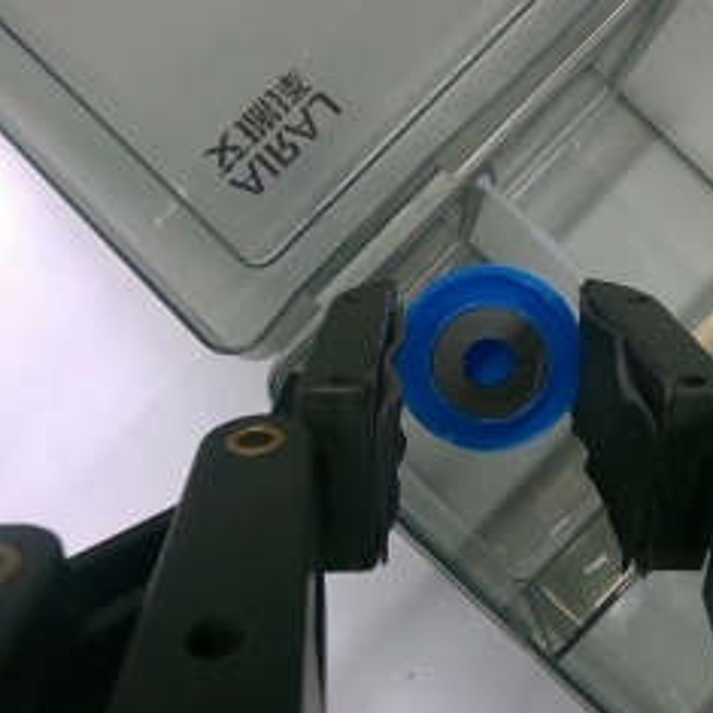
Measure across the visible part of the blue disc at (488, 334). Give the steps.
Physical size ≈ 2.7 cm
Edge pixels: (488, 268), (488, 450)
Size in pixels = 450 - 268 = 182 px
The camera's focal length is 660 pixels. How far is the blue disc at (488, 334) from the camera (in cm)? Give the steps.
Depth = focal length · physical size / size in pixels = 660 · 2.7 / 182 = 9.8 cm
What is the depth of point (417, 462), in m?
0.146
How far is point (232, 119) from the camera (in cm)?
13.4
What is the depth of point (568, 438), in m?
0.148
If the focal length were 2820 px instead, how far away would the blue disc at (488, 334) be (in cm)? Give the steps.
Depth = focal length · physical size / size in pixels = 2820 · 2.7 / 182 = 41.8 cm
